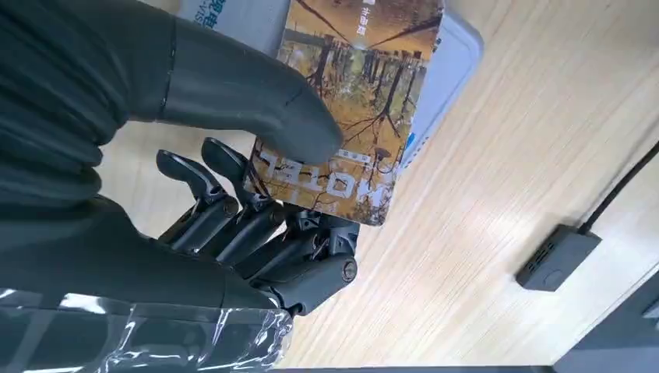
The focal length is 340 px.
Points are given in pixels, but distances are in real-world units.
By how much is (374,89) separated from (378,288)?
19.3 cm

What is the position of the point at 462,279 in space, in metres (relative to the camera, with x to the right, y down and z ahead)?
(0.120, 0.085, 0.303)

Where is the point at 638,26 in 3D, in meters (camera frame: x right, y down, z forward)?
(0.193, -0.100, 0.209)

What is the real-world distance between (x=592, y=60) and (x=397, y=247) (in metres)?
0.177

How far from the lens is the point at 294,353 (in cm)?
29.0

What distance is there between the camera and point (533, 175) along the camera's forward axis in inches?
10.10

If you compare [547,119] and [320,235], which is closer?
[320,235]

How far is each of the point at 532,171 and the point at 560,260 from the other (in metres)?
0.114

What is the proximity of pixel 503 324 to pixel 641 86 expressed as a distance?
0.864 feet

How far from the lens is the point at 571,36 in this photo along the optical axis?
0.200 m

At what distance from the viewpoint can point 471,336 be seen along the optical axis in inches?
14.39

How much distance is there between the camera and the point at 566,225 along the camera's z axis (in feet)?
0.999

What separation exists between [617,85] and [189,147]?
0.282 metres

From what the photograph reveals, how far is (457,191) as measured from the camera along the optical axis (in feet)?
0.798

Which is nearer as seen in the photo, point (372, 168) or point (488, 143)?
point (372, 168)

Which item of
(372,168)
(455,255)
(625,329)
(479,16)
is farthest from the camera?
(625,329)

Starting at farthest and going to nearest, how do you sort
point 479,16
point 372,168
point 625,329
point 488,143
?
point 625,329, point 488,143, point 479,16, point 372,168

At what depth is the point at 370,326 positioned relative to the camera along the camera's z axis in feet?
0.985

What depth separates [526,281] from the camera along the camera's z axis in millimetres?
314

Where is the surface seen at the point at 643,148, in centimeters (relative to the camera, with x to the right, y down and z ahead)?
(25.9, -3.2, 27.6)

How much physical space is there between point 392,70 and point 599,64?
0.180 meters

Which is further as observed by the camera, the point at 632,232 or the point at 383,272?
the point at 632,232

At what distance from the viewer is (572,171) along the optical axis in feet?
0.873
